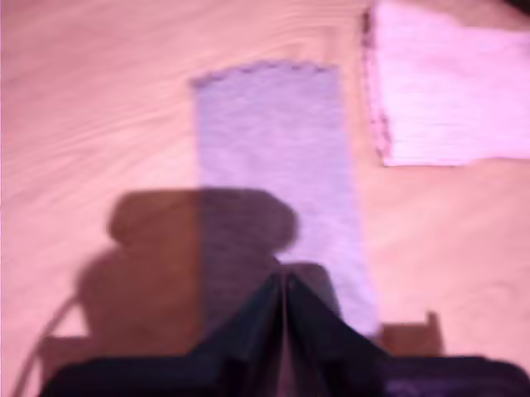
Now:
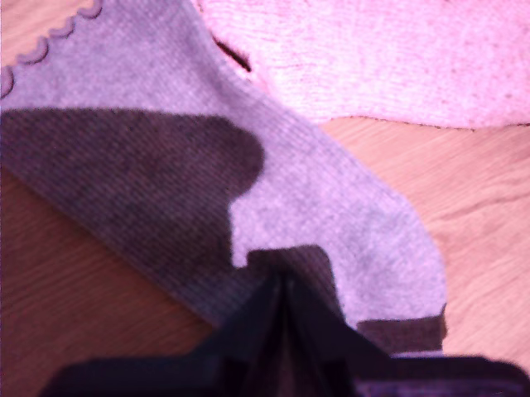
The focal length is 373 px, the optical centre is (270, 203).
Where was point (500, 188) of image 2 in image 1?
out of view
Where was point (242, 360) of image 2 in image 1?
on the gripper
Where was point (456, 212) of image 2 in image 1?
out of view
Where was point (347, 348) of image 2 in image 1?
on the gripper
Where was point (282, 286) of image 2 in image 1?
on the gripper
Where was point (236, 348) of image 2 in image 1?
on the gripper
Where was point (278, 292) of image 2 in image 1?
on the gripper
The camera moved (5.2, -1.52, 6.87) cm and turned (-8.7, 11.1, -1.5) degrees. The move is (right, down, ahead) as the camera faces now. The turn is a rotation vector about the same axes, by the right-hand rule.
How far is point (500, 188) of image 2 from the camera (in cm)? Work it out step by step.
In image 1: out of view, so can't triangulate
Depth by eye ≈ 16.4 cm
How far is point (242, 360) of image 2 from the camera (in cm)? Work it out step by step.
In image 1: it moves with the camera, so can't triangulate
Depth by eye ≈ 7.6 cm
